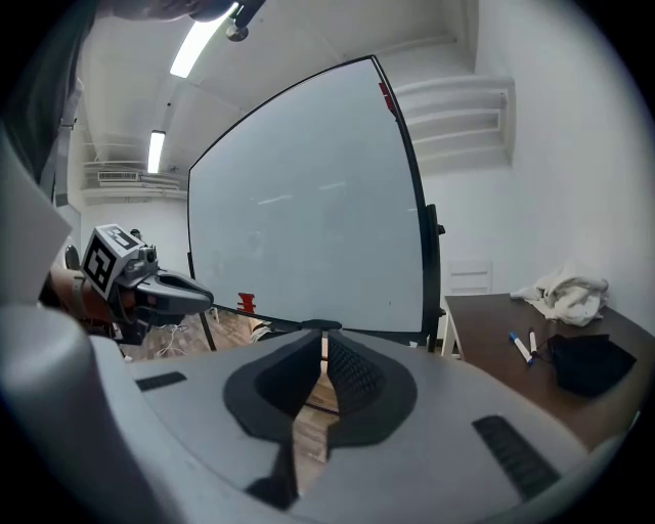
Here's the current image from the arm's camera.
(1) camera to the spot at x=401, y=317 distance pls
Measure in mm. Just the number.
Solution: 369
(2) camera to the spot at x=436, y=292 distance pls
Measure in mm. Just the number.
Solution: 320
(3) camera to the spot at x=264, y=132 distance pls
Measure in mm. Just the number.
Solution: 483
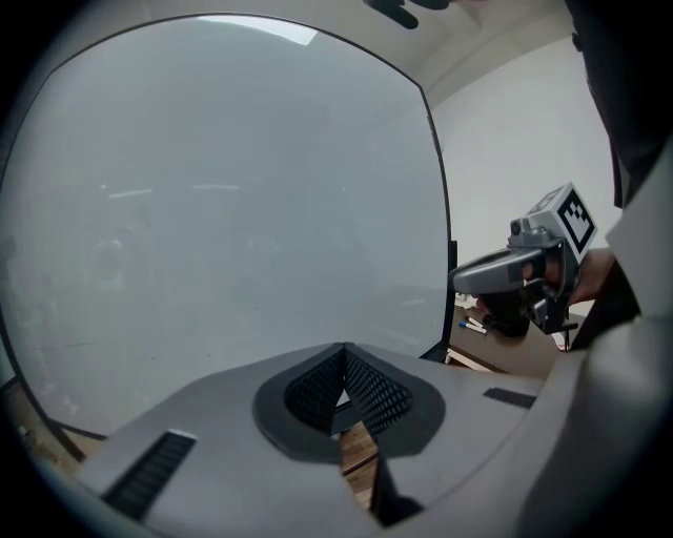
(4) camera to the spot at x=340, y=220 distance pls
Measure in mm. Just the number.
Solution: 230
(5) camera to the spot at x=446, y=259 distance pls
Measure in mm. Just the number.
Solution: 404
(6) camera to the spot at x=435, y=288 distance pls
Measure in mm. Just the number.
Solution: 381
